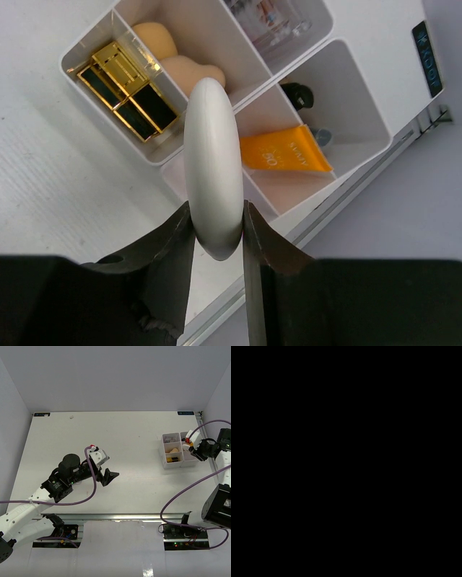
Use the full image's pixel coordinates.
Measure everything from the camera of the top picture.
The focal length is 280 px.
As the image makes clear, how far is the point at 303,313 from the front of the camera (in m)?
0.037

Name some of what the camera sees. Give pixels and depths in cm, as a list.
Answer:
- orange tube [285, 158]: 22.8 cm
- black-gold case [126, 95]: 21.4 cm
- white oval compact [211, 166]: 10.1 cm
- white four-compartment tray [289, 69]: 18.6 cm
- metal rail [346, 195]: 41.2 cm
- beige sponge [181, 60]: 21.6 cm

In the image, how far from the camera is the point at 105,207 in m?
0.265

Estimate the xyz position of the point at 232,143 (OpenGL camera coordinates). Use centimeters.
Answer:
(0.1, 1.3, -10.6)

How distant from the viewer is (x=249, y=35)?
0.208m

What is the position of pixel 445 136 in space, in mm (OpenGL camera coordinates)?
(348, 66, -454)

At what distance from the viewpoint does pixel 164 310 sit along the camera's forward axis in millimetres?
74

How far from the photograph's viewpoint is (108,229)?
269 mm

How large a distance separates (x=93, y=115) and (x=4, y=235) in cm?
12.6

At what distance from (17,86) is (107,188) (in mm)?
109

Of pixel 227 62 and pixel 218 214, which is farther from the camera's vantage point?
pixel 227 62

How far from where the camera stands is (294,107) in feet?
0.723

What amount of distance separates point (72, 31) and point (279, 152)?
201 millimetres

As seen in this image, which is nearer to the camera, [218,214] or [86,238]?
[218,214]

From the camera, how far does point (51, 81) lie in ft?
0.772

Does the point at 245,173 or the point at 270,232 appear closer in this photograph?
the point at 270,232

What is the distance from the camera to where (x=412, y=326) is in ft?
0.096

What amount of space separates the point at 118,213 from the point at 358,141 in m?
0.227
